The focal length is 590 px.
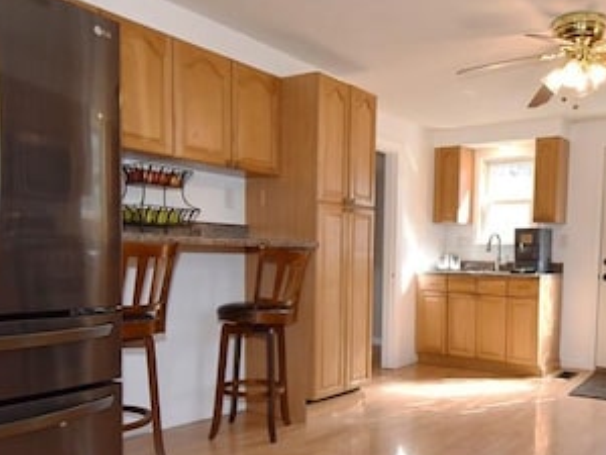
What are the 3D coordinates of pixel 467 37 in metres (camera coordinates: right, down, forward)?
(0.99, -1.10, 3.50)

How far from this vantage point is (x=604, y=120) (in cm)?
506

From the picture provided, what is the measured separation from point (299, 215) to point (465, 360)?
97.7 inches

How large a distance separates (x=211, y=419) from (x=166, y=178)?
147 cm

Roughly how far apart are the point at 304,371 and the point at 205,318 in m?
0.68

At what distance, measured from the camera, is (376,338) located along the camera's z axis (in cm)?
609

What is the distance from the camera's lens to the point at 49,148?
6.20 feet

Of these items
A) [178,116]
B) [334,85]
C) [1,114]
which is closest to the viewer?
[1,114]

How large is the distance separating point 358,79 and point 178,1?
1.50 meters

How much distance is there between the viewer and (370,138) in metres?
4.13

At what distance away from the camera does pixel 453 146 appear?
5.78m

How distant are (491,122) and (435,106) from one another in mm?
814

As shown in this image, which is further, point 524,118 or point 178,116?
point 524,118

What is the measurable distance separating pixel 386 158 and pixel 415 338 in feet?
5.72

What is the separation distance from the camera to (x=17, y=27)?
1.86 m

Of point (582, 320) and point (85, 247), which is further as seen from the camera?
point (582, 320)

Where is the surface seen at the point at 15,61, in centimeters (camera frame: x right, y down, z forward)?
(-76, -44, 184)

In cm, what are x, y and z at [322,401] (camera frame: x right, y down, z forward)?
(14, 116, 384)

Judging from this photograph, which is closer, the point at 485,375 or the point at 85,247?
the point at 85,247

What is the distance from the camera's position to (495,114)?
5227 millimetres

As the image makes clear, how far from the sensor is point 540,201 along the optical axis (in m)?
5.18

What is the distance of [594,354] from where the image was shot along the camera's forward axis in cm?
500

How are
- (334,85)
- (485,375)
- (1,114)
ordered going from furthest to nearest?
(485,375), (334,85), (1,114)
